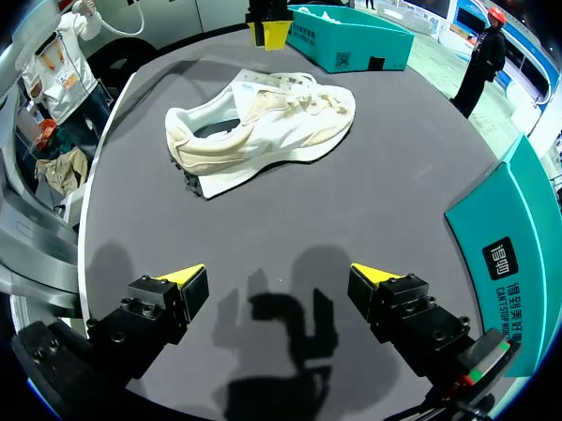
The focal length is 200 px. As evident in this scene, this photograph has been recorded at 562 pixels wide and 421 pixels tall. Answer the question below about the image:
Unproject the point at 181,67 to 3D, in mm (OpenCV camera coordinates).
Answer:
(-337, -475, 480)

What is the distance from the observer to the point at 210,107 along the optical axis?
225mm

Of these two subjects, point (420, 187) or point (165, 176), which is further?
point (165, 176)

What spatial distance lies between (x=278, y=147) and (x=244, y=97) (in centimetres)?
7.7

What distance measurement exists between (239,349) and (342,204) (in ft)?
0.72

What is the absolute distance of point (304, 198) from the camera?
258 mm

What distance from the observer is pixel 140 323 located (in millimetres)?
48

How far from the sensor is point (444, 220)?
229 mm

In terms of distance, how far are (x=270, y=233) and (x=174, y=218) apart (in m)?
0.14

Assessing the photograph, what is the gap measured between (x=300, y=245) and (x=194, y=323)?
163 mm

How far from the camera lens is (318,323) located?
0.635 ft

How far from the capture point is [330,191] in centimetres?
26.0

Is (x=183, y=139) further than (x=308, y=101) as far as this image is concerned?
No

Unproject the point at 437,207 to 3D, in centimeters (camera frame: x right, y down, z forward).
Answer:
(24.3, 0.1, 23.9)

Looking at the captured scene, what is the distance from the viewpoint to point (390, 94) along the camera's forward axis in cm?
35.7

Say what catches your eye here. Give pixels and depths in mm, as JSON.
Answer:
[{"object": "sneaker", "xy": [274, 122], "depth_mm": 212}]

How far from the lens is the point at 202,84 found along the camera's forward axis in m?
0.40

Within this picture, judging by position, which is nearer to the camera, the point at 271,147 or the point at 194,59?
the point at 271,147
